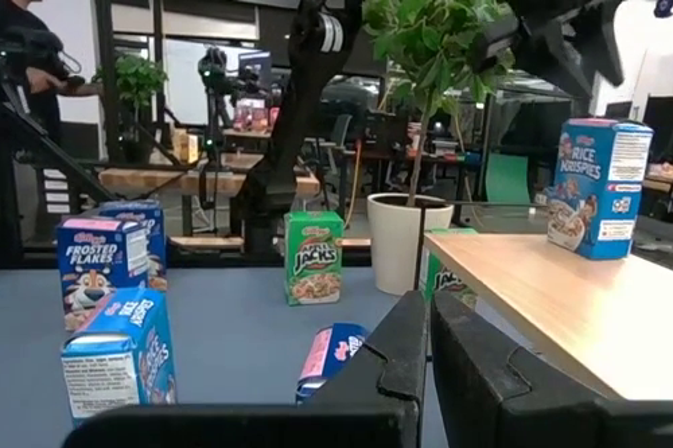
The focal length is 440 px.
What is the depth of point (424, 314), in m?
0.092
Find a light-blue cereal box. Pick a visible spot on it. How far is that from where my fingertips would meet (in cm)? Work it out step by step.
Where the fingertips would meet: at (439, 320), depth ≈ 10.9 cm
Light-blue cereal box: at (599, 189), depth ≈ 37.8 cm
Ahead = object depth − fingertip depth = 37.8 − 10.9 = 26.9 cm
Right of the fingertips ≈ 16.4 cm
Down from the fingertips ≈ -6.6 cm
Distance = √(ahead² + right² + down²) = √(26.9² + 16.4² + (-6.6)²) = 32.2 cm
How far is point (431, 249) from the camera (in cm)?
42.5
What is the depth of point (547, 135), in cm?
502.3
